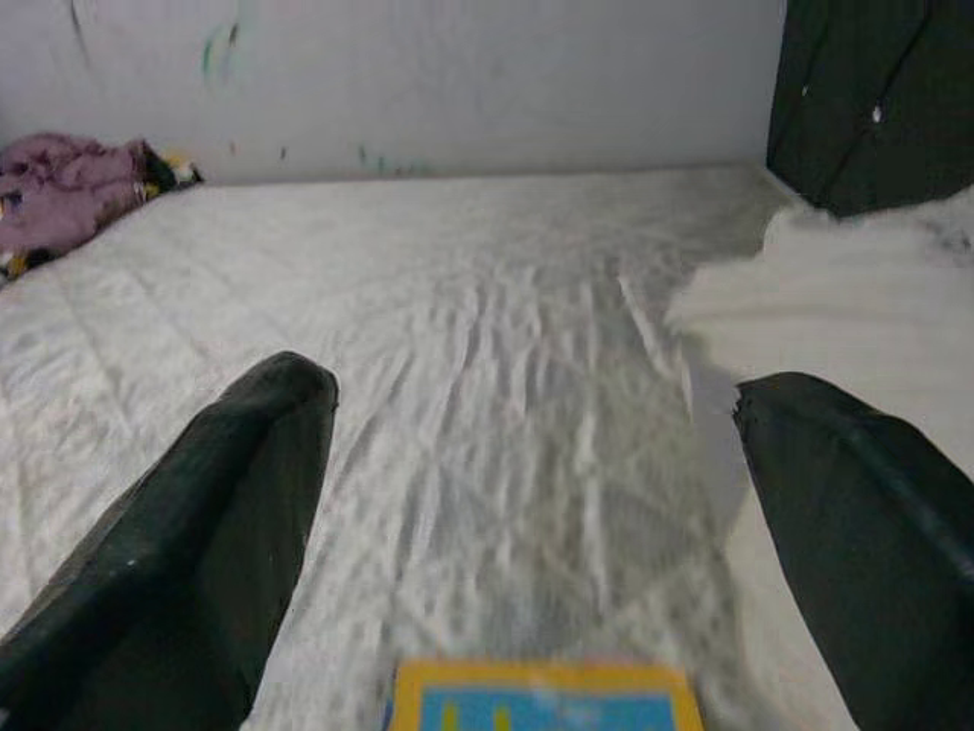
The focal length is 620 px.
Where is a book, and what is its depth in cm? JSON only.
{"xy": [539, 698], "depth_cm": 33.5}
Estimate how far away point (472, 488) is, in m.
0.483
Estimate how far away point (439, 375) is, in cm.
63.3
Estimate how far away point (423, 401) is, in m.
0.593
